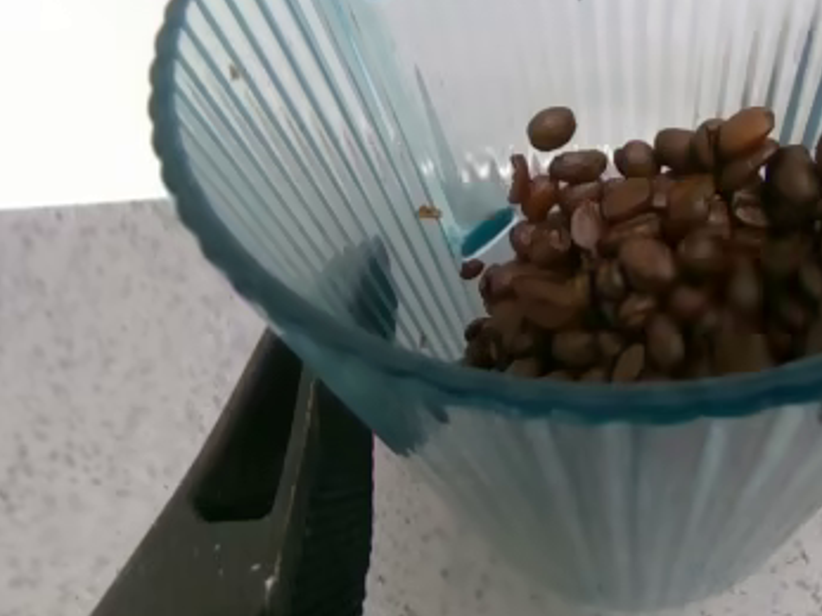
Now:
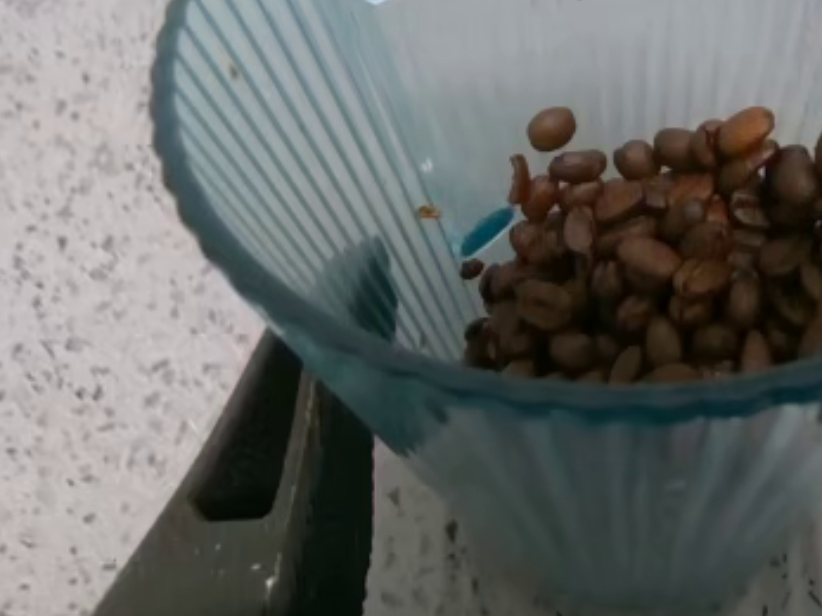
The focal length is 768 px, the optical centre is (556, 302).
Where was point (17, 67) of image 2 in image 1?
[172, 269]
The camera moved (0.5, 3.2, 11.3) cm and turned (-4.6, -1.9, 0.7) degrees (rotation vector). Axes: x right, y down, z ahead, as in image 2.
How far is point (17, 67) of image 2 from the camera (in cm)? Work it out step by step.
Same point in image 1: (172, 269)
Lens distortion: small
Corrected for the turn = (172, 269) rotated by (4.6, 1.9, -0.7) degrees = (200, 212)
Parallax in x = 200 - 17 = 183 px
Pixels from centre = 200 - 556 = -356 px
Depth = (focal length * move right - pixels from centre * move ahead) / parallax = (768 * 0.5 - (-356) * 11.3) / 183 = (384 - (-4022.8)) / 183 = 4406.8 / 183 = 24.1 cm
